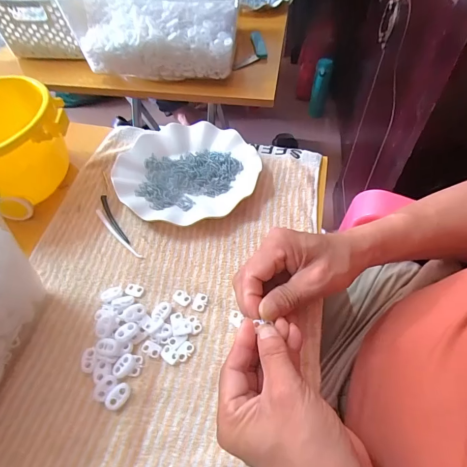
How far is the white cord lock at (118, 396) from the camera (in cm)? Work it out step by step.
Edges: (106, 408), (129, 385)
Physical size ≈ 2.8 cm
Apparent size = √((129 - 106)² + (408 - 385)²) = 33 px
Focal length ≈ 330 px
Distance = focal length × physical size / apparent size = 330 × 2.8 / 33 = 28.0 cm
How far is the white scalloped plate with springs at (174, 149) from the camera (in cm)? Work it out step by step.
Edges: (110, 173), (259, 173)
Physical size ≈ 19.9 cm
Apparent size = 259 - 110 = 149 px
Distance = focal length × physical size / apparent size = 330 × 19.9 / 149 = 44.1 cm
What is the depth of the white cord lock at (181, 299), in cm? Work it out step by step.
Edges: (174, 292), (190, 303)
Physical size ≈ 2.0 cm
Apparent size = √((190 - 174)² + (303 - 292)²) = 19 px
Distance = focal length × physical size / apparent size = 330 × 2.0 / 19 = 34.7 cm
